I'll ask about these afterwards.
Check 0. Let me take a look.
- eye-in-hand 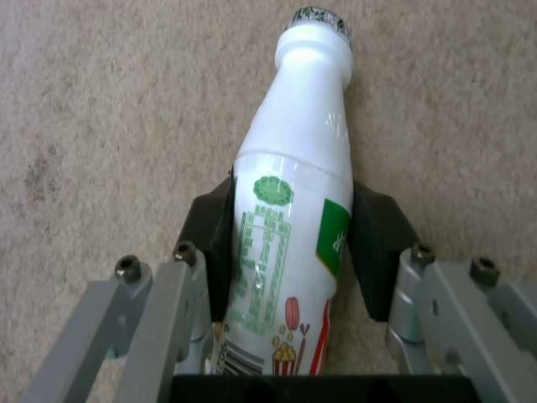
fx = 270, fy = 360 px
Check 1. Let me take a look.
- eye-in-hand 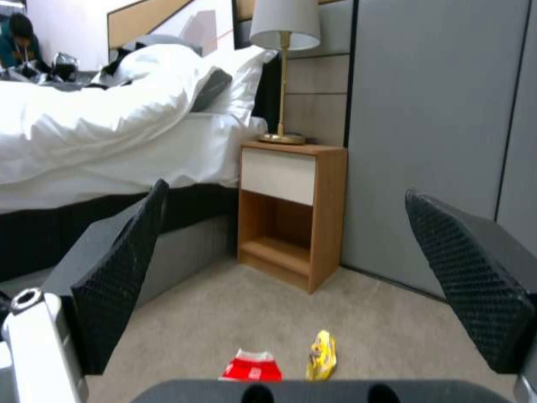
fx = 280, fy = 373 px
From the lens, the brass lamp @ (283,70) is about 1182 millimetres away.
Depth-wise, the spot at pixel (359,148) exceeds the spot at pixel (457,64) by 205 millimetres.
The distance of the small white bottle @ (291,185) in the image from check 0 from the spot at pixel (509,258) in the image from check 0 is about 94 millimetres.
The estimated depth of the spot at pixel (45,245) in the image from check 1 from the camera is 722 millimetres.
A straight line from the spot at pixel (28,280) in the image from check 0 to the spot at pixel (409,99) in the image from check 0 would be 225 millimetres long.
